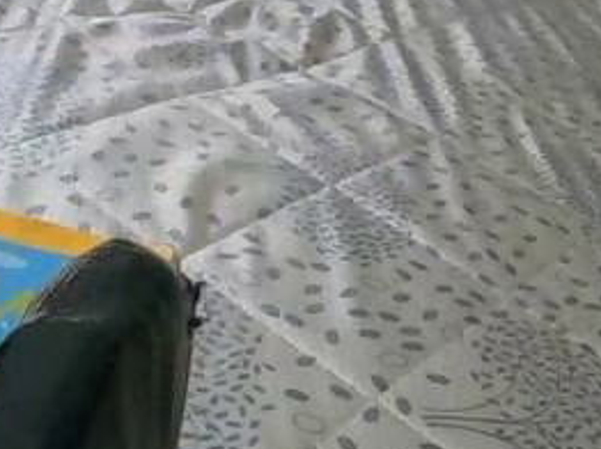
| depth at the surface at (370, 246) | 40.5 centimeters |
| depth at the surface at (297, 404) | 31.6 centimeters |
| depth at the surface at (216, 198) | 41.1 centimeters |
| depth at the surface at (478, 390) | 34.1 centimeters |
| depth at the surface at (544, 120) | 56.3 centimeters |
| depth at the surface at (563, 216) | 46.6 centimeters |
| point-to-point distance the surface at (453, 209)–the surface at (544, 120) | 15.0 centimeters |
